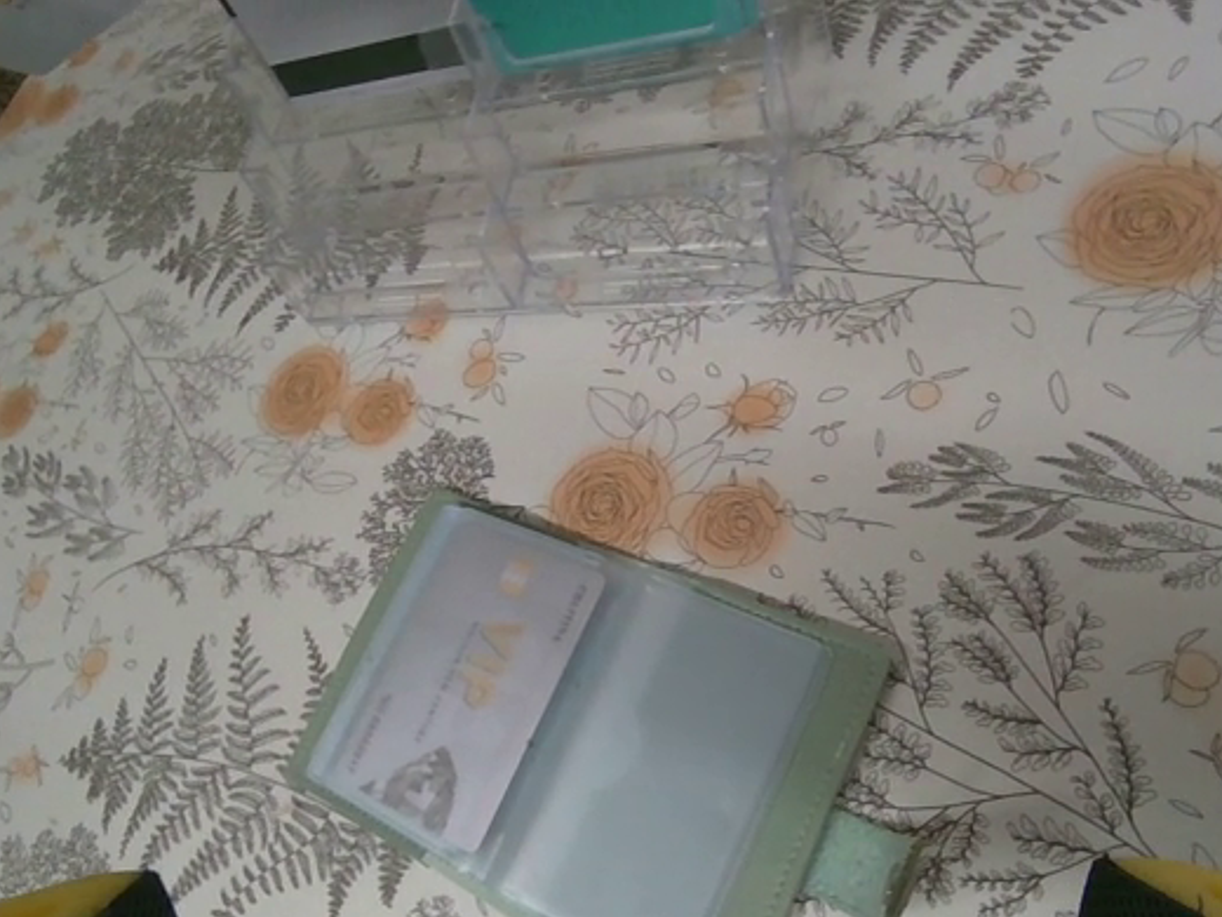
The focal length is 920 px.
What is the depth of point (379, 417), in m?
0.336
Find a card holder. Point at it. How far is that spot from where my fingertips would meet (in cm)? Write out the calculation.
Where the fingertips would meet: pixel (632, 908), depth ≈ 9.3 cm
Card holder: pixel (652, 828), depth ≈ 23.7 cm
Forward = object depth − fingertip depth = 23.7 − 9.3 = 14.4 cm
Right of the fingertips ≈ 0.7 cm
Down from the fingertips ≈ 3.4 cm
Total distance = √(forward² + right² + down²) = √(14.4² + 0.7² + 3.4²) = 14.8 cm
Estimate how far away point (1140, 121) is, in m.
0.265
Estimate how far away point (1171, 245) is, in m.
0.248
